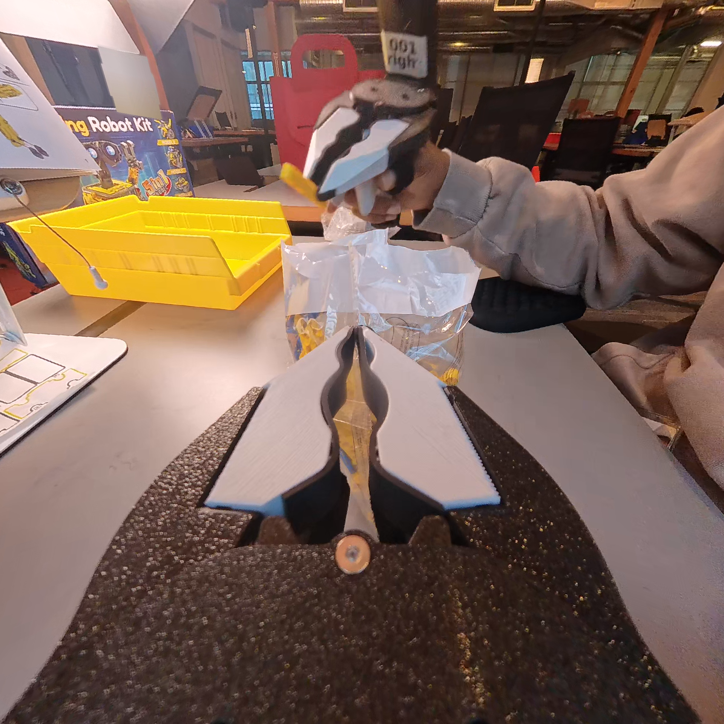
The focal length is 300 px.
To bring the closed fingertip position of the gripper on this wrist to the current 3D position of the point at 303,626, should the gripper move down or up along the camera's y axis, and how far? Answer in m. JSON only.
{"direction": "down", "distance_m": 0.053}

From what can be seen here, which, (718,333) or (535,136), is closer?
(718,333)

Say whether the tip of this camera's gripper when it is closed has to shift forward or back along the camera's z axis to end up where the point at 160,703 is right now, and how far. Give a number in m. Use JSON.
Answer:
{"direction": "back", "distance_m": 0.115}

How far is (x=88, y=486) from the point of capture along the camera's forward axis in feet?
0.706

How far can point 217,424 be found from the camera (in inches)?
3.26

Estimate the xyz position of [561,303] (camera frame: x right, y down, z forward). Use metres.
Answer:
(0.267, -0.078, 0.406)

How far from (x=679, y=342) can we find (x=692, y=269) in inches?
3.23

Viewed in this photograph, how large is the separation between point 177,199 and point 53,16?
26.6cm

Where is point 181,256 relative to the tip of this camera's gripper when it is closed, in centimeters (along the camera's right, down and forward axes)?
(-22.2, -11.5, 22.0)

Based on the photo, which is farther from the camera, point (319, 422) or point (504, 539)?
point (319, 422)

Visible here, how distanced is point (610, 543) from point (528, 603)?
0.207 m

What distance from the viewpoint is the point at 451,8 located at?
196.72 inches

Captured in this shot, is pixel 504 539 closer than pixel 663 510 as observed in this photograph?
Yes

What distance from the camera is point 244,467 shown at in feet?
0.234

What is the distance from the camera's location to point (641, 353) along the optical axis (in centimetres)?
32.6

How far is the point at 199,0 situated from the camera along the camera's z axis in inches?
160.72

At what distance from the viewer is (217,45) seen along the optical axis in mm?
4344

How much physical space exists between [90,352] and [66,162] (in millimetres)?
184

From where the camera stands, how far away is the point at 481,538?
58mm

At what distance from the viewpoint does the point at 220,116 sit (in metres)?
4.188

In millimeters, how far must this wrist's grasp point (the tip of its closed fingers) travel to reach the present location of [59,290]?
569

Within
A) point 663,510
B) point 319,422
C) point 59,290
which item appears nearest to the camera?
point 319,422

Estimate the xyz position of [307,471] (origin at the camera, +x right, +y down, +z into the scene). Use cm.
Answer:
(-1.3, 2.5, 7.0)

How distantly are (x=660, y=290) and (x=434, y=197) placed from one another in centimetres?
28.8

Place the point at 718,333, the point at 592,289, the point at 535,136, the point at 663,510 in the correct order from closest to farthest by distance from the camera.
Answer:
the point at 663,510, the point at 718,333, the point at 592,289, the point at 535,136

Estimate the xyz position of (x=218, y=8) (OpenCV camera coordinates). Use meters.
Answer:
(-2.015, -4.964, 4.265)

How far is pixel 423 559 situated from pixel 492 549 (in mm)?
15
